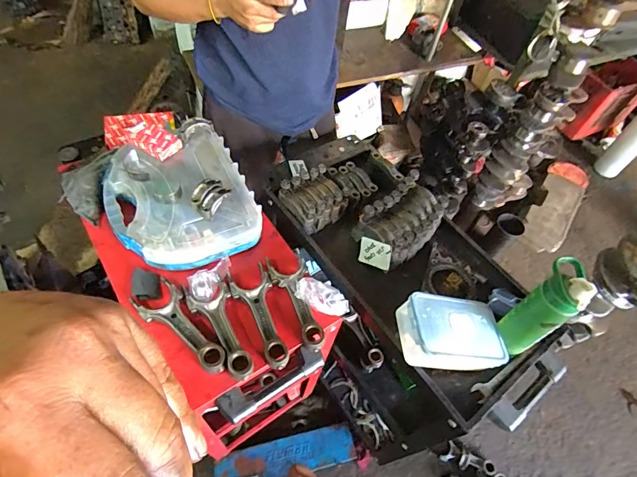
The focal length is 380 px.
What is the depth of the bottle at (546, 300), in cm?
68.3
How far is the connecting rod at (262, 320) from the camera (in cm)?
71.7
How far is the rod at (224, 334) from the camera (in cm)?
69.2
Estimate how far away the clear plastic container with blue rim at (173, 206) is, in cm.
80.6
